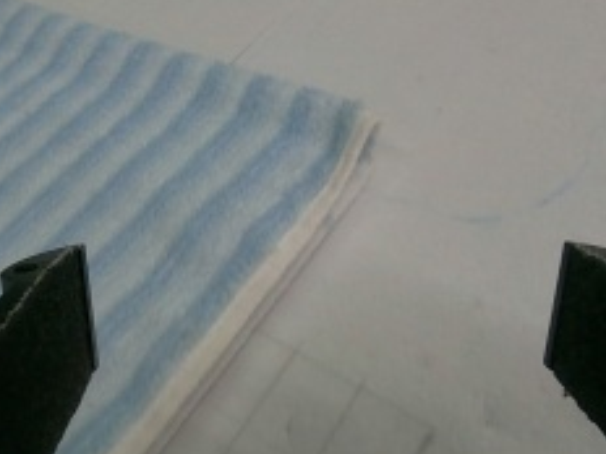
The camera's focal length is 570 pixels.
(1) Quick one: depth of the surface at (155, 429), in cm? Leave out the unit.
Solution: 13.9
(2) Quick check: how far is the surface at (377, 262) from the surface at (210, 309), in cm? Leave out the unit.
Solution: 5.0
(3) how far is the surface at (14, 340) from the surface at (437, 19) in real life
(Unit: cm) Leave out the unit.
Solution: 21.1
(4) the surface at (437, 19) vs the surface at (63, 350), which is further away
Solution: surface at (437, 19)
